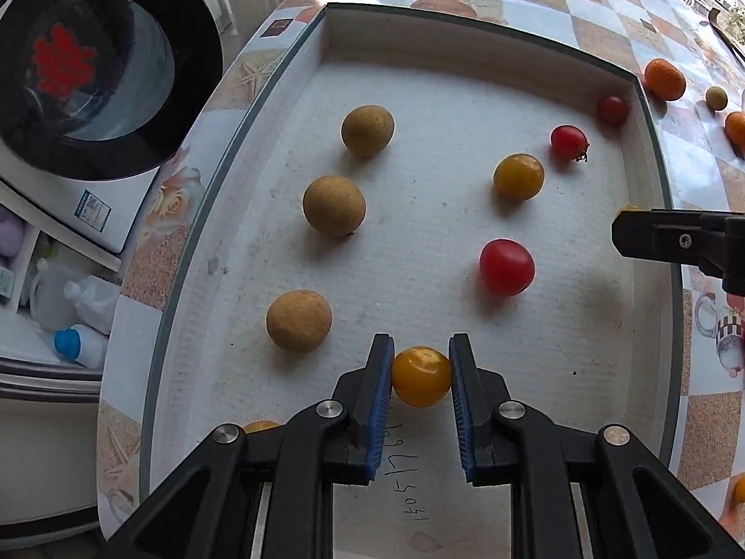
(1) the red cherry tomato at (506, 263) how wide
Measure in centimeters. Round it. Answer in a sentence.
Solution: The width of the red cherry tomato at (506, 263) is 2 cm.
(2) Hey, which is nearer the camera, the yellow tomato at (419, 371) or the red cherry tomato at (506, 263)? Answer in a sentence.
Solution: Comparing how far the yellow tomato at (419, 371) and the red cherry tomato at (506, 263) are from the camera, the nearer is the yellow tomato.
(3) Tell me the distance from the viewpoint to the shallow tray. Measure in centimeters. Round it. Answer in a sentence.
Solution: The shallow tray has a depth from the camera of 14 cm.
